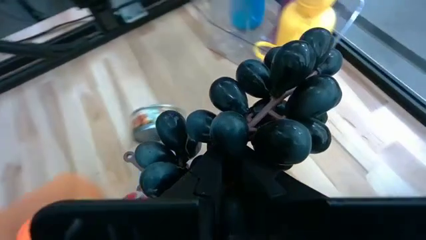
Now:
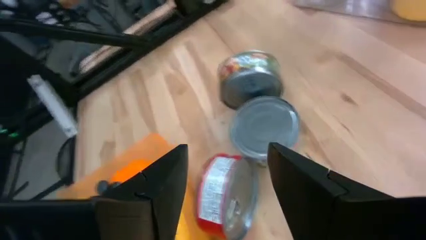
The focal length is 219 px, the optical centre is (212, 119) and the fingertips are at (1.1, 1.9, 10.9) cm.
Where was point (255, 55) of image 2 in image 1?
[163, 110]
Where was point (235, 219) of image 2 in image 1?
out of view
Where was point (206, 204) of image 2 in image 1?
out of view
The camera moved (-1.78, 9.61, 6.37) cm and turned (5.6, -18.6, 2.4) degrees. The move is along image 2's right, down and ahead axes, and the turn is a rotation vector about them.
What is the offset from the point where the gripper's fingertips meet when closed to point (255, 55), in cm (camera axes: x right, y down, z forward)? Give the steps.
In image 1: (163, 110)
Lens distortion: small
With the camera's turn undone = (163, 110) rotated by (-5.6, 18.6, -2.4) degrees = (235, 132)
Shift in y = 132 − 55 = 77 px
Pixels from centre = 132 − 119 = 13 px
Depth = (focal length × move down − pixels from centre × move ahead) ÷ shift = (219 × 9.61 − 13 × 6.37) ÷ 77 = (2104.59 − 82.81) ÷ 77 = 2021.78 ÷ 77 = 26.3 cm
Right of the camera ≈ 5.3 cm
Down from the camera ≈ -7.7 cm
From the fingertips = (right, down, depth) − fingertips = (5.3, -7.7, 26.3) − (1.1, 1.9, 10.9) = (4.2, -9.6, 15.4) cm
Between the fingers? no
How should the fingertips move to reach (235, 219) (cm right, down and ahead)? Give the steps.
In image 1: out of view, so can't triangulate
Depth ≈ 20.0 cm
Right of the camera = (x − centre x) × depth ÷ focal length = (235 − 212) × 20.0 ÷ 219 = 2.1 cm
Down from the camera = (y − centre y) × depth ÷ focal length = (219 − 119) × 20.0 ÷ 219 = 9.1 cm
From the fingertips = (right, down, depth) − fingertips = (2.1, 9.1, 20.0) − (1.1, 1.9, 10.9) = (1.0, 7.2, 9.1) cm
Between the fingers? no
